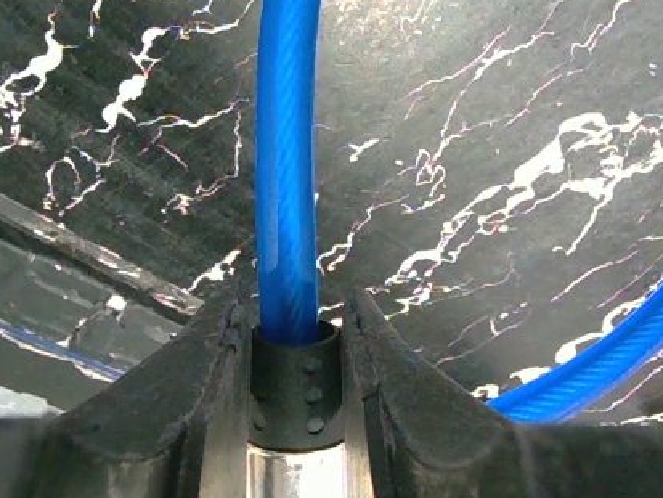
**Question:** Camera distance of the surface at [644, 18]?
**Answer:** about 26.9 cm

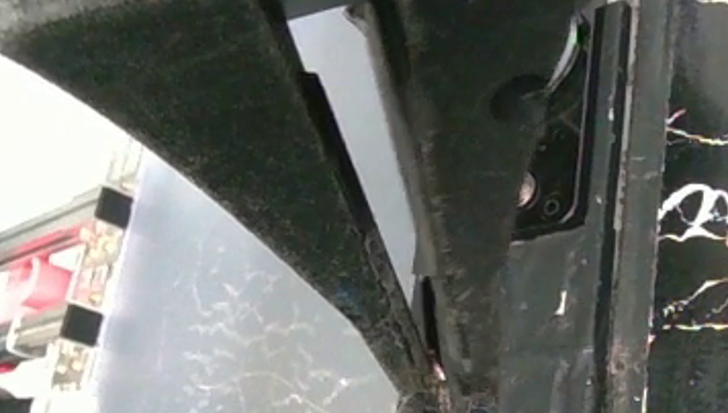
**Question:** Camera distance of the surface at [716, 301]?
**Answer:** about 34.4 cm

